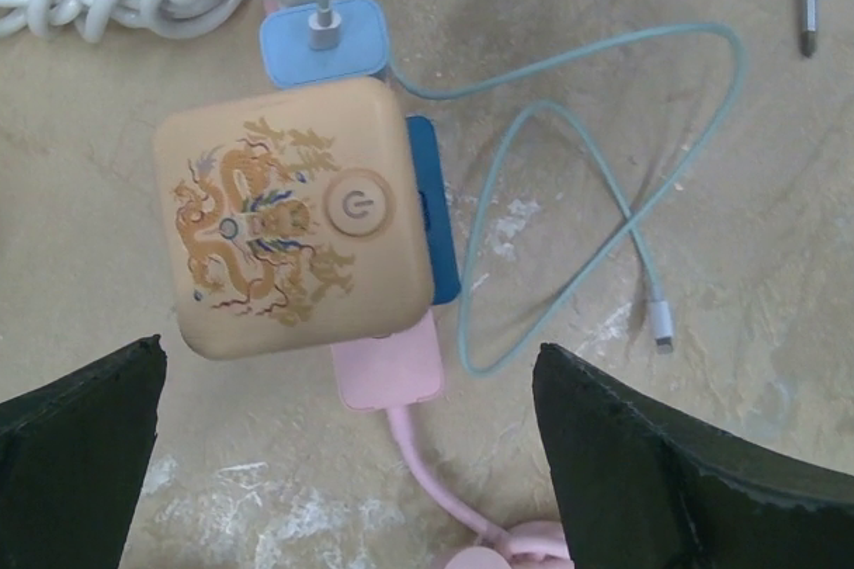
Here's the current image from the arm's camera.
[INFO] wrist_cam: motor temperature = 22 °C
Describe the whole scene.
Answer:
Two dark gripper fingers reach in from the bottom corners over a scuffed beige surface. Between and above them is a tan rounded-square object with a dragon design and a power button, resting over blue and pink pieces. A light blue cable loops to the right, a coiled white cord lies at the top left, and a pink cord runs toward the bottom.
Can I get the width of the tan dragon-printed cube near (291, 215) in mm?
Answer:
In reality, the tan dragon-printed cube near (291, 215) is 55 millimetres wide.
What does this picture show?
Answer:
A tan, dragon-decorated device with a power button sits among blue and pink plugs and cables on a worn beige surface, seen between two dark gripper fingers.
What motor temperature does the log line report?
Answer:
22 °C
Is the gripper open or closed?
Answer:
The gripper is open.
